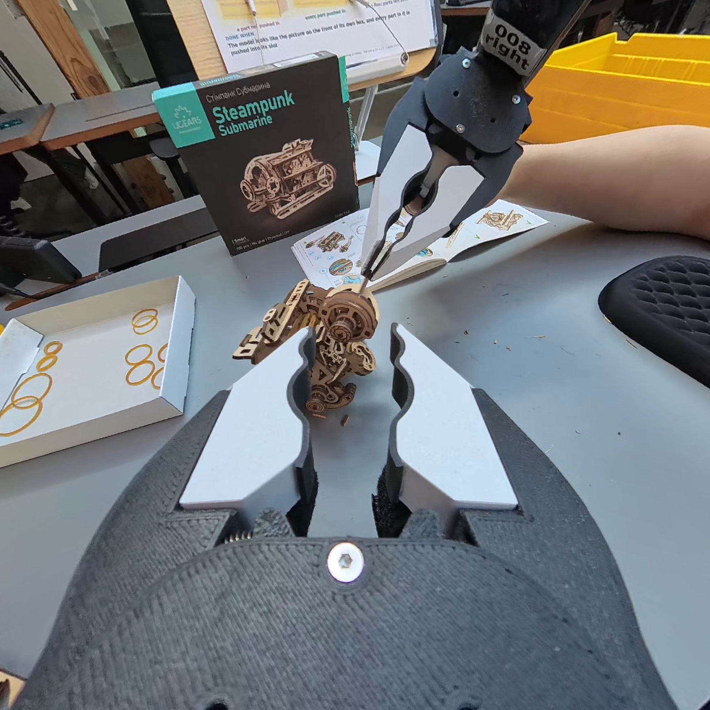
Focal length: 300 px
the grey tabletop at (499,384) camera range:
24.7 centimeters
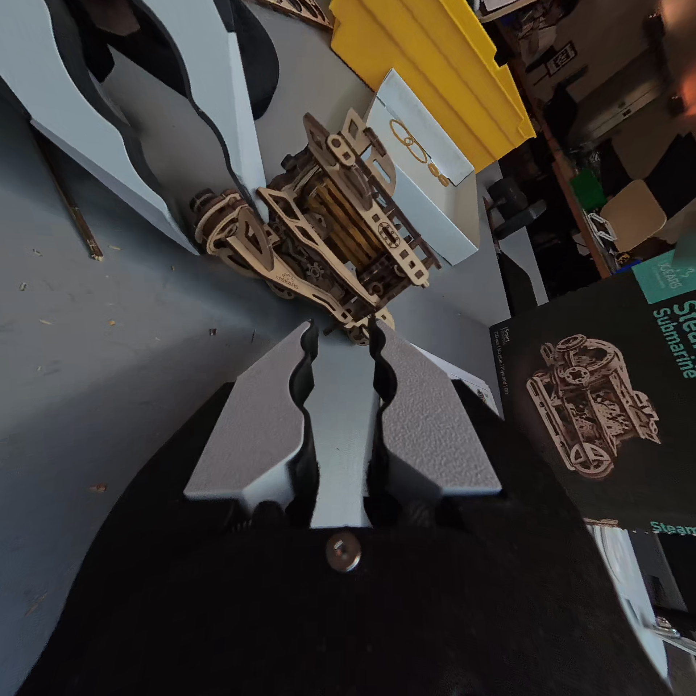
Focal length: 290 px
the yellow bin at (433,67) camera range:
34.6 centimeters
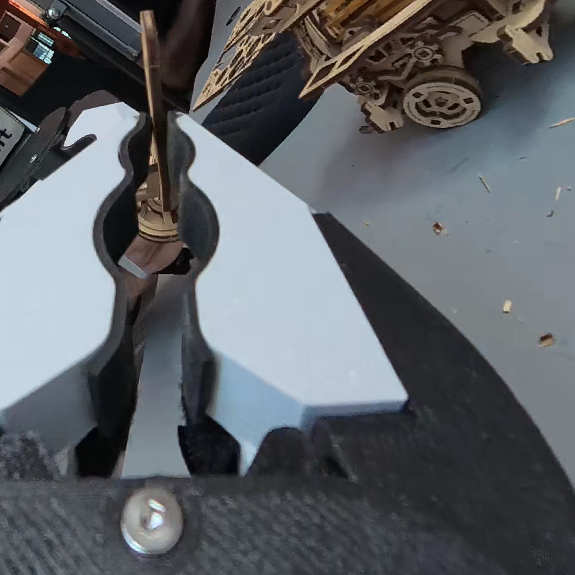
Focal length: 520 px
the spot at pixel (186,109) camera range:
82.3 centimeters
